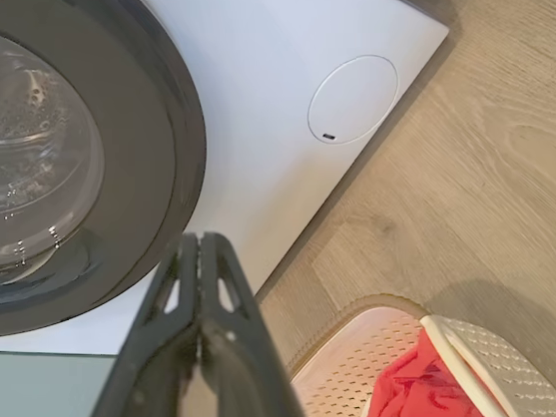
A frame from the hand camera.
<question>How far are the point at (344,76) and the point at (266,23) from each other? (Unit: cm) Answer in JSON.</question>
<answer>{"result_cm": 12.1}</answer>
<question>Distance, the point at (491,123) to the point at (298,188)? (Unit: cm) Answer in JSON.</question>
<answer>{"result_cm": 22.3}</answer>
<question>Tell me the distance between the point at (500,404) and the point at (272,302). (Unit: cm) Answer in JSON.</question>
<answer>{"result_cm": 45.0}</answer>
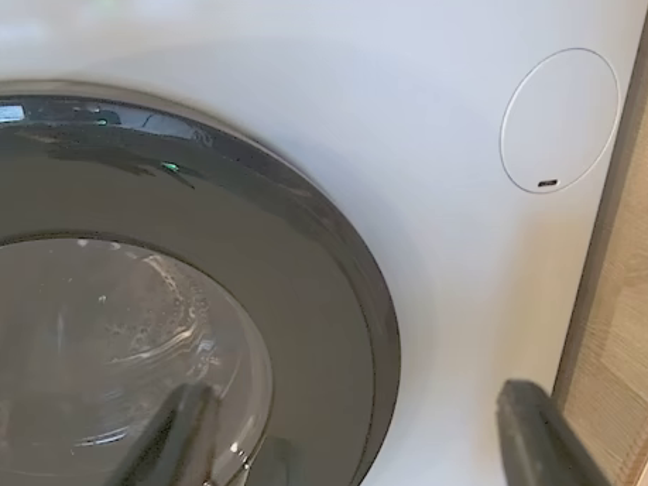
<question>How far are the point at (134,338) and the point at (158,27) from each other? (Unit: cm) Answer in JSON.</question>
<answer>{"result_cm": 24.1}</answer>
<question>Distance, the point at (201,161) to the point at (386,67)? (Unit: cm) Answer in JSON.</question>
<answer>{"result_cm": 15.0}</answer>
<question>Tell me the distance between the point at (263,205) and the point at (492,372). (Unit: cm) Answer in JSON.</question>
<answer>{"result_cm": 31.0}</answer>
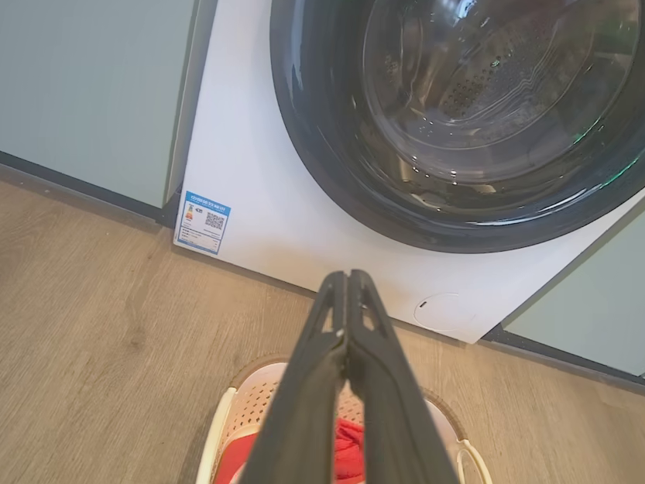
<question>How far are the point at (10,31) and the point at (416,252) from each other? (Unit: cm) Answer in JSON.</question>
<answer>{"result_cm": 59.4}</answer>
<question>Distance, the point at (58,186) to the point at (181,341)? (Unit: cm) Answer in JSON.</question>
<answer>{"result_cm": 35.1}</answer>
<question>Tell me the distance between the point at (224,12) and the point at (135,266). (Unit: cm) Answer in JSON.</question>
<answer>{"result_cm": 40.8}</answer>
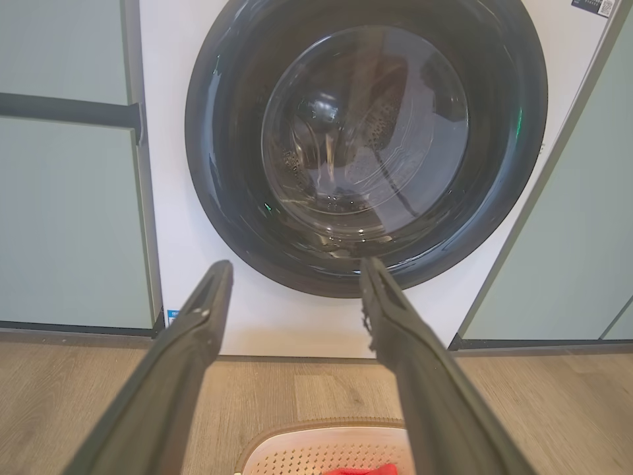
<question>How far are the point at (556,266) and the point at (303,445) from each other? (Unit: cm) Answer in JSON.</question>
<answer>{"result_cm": 60.3}</answer>
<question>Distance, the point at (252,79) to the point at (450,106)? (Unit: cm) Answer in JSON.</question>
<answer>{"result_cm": 28.0}</answer>
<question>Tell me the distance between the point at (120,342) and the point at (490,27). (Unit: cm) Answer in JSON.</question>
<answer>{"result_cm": 83.7}</answer>
